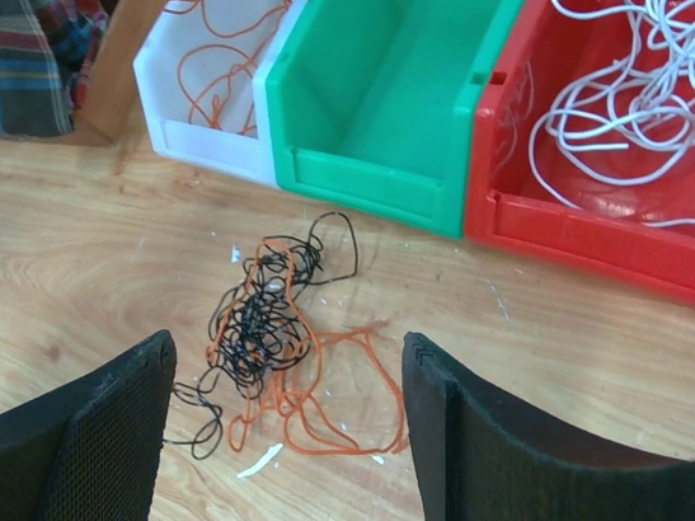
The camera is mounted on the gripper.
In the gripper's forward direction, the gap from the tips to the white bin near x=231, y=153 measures 207 mm.
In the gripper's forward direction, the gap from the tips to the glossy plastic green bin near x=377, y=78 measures 256 mm.
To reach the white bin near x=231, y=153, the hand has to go left.
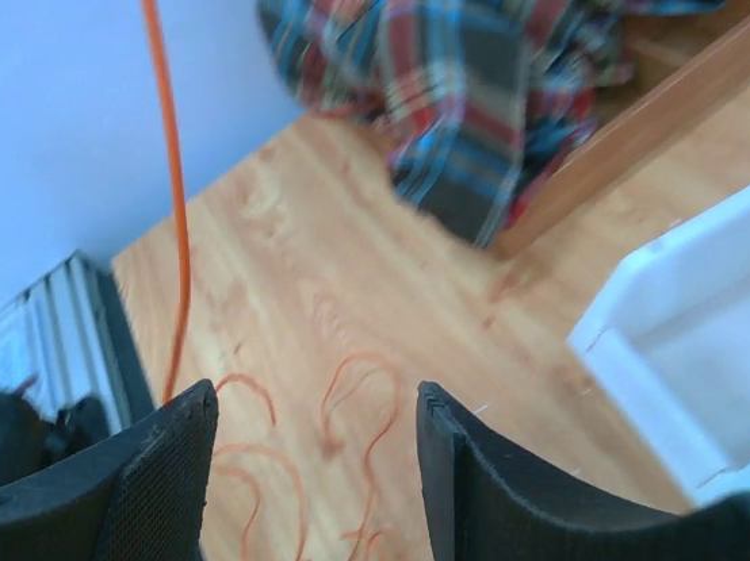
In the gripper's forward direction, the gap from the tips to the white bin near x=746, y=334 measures 129 mm.
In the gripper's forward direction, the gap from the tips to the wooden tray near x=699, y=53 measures 304 mm.
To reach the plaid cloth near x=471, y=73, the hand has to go right.
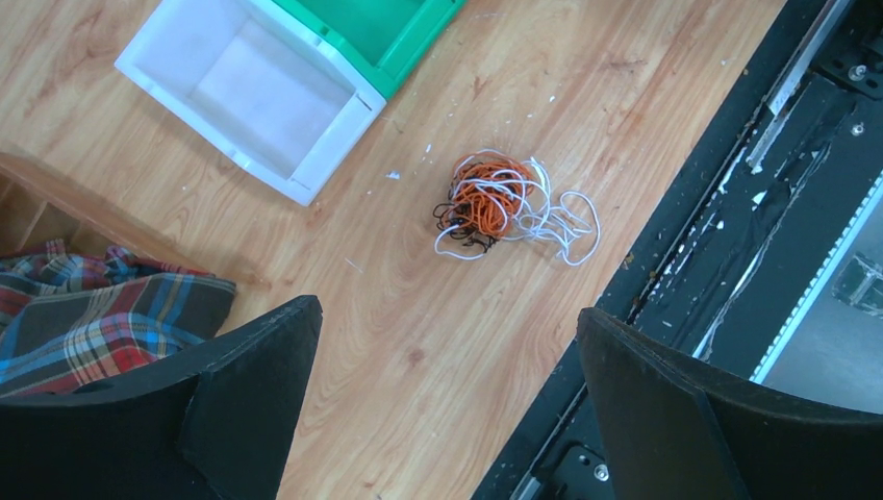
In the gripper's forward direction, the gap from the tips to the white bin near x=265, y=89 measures 316 mm.
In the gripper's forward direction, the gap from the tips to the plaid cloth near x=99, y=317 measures 79 mm.
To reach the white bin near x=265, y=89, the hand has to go left.
